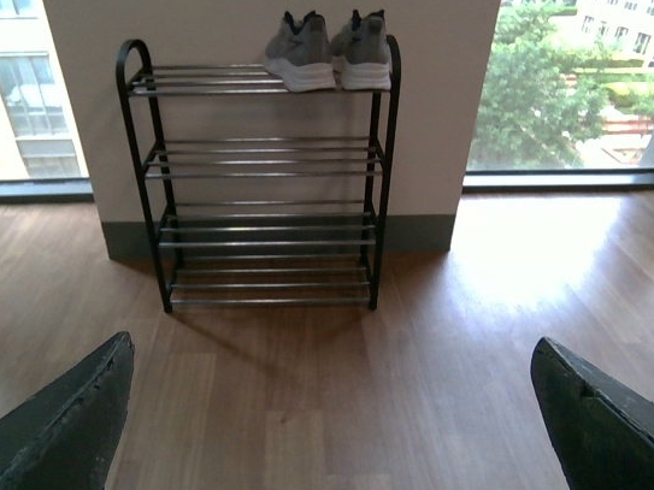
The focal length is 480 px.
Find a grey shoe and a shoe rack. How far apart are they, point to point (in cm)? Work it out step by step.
Grey shoe: at (298, 54), depth ≈ 82.8 cm
Shoe rack: at (260, 251), depth ≈ 121.2 cm
Difference in the image plane ≈ 35.9 cm
Depth difference = 121.2 - 82.8 = 38.4 cm
Total distance = √(difference in the image plane² + depth difference²) = √(35.9² + 38.4²) = 52.6 cm
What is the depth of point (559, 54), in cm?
142.6
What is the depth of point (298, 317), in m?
1.065
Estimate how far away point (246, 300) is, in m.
1.079
